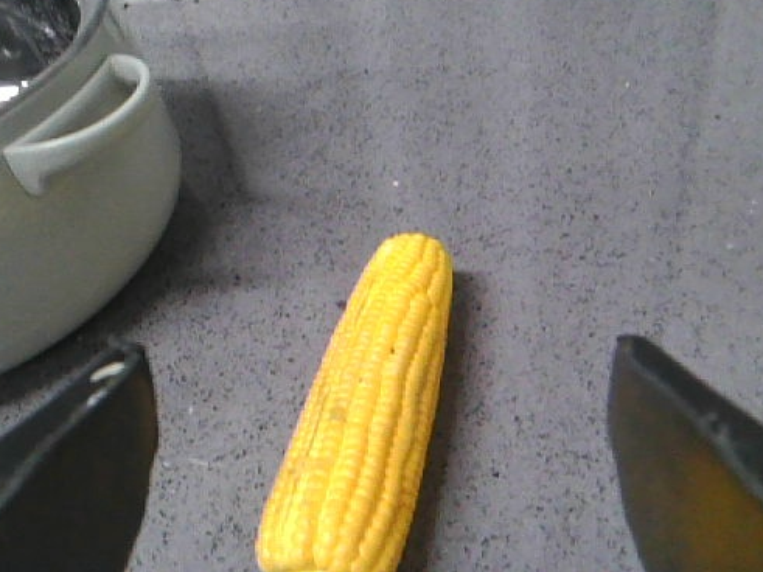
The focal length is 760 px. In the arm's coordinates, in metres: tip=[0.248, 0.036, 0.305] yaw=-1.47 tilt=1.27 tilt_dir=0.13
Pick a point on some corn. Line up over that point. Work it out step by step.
Corn: at (367, 411)
Spot straight below the gripper: below the picture
Error right in the picture ~ -0.021 m
Error up in the picture ~ 0.095 m
Picture right, in the arm's axes = (cos(yaw), sin(yaw)) = (cos(-1.47), sin(-1.47)) = (0.101, -0.995)
Picture up, in the arm's axes = (-sin(yaw), cos(yaw)) = (0.995, 0.101)
Move = error right * picture right + error up * picture up = -0.021 * (0.101, -0.995) + 0.095 * (0.995, 0.101) = (0.092, 0.030) m
New position = tip + move = (0.248, 0.036) + (0.092, 0.030) = (0.340, 0.066) m
Length of the move = sqrt(0.092**2 + 0.030**2) = 0.097 m
Lined up already (within 0.02 m)? 0.097 >= 0.02, so no
